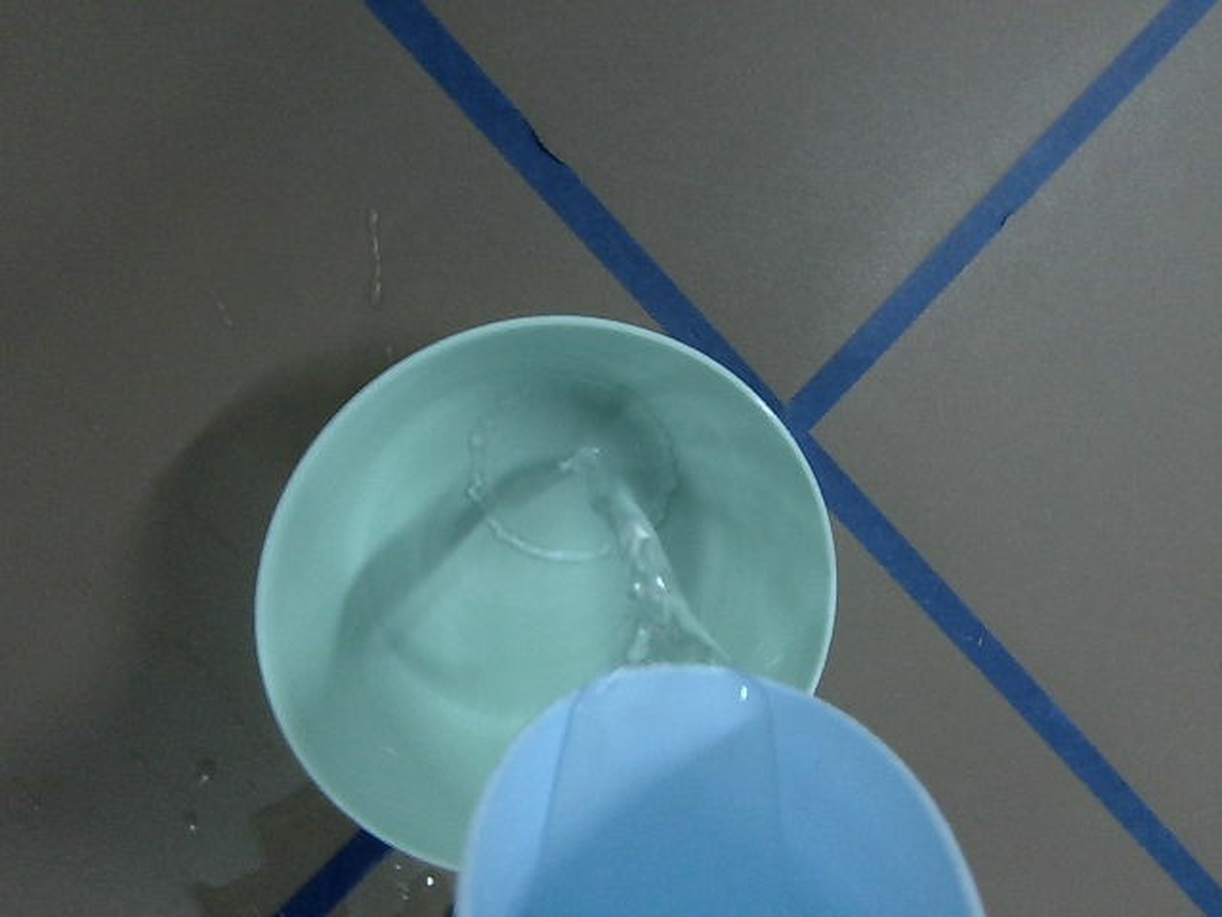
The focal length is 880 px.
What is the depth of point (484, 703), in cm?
22.0
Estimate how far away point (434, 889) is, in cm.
23.1
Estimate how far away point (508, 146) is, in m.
0.21
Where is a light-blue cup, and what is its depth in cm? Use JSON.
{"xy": [701, 768], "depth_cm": 16.2}
